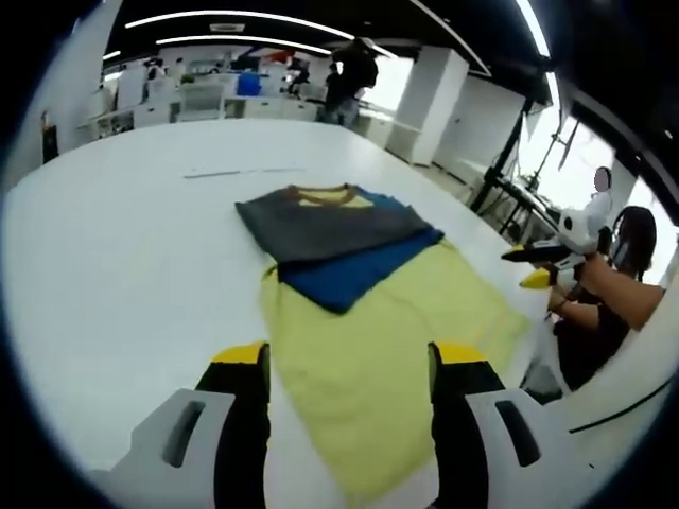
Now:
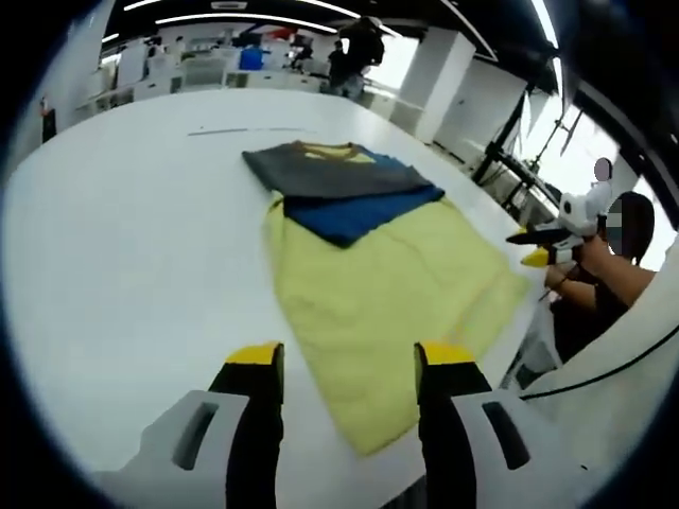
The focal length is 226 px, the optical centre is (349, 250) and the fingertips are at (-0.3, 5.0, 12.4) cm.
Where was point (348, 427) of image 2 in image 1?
[348, 481]
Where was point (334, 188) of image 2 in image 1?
[330, 245]
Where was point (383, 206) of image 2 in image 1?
[380, 259]
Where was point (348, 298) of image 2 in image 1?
[345, 368]
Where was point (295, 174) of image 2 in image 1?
[289, 231]
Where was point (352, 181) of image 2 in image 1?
[349, 234]
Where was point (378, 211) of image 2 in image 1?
[375, 266]
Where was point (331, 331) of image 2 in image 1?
[329, 402]
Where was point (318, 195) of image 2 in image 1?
[314, 257]
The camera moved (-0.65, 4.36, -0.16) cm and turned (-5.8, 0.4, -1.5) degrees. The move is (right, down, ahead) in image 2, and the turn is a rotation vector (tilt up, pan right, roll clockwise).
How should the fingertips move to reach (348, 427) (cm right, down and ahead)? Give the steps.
In image 1: (348, 481)
Lens distortion: too large to triangulate
Depth by eye ≈ 11.6 cm
Right of the camera ≈ 0.0 cm
Down from the camera ≈ 11.8 cm
Offset = (right, down, depth) - fingertips = (0.0, 11.8, 11.6) - (-0.3, 5.0, 12.4) = (0.3, 6.8, -0.8) cm
Between the fingers? no
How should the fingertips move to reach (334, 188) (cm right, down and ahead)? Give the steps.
In image 1: (330, 245)
Lens distortion: small
Without the rotation = (330, 245) rotated by (5.8, -0.4, 1.5) degrees = (329, 221)
Disparity in y = 221 - 188 = 33 px
Pixels from centre = 221 - 250 = -29 px
Depth = (focal length × move down - pixels from centre × move ahead) / disparity = (226 × 4.36 - (-29) × (-0.16)) / 33 = (985.36 - 4.64) / 33 = 980.72 / 33 = 29.7 cm
Right of the camera ≈ -1.9 cm
Down from the camera ≈ -8.4 cm
Offset = (right, down, depth) - fingertips = (-1.9, -8.4, 29.7) - (-0.3, 5.0, 12.4) = (-1.6, -13.4, 17.3) cm
Between the fingers? no
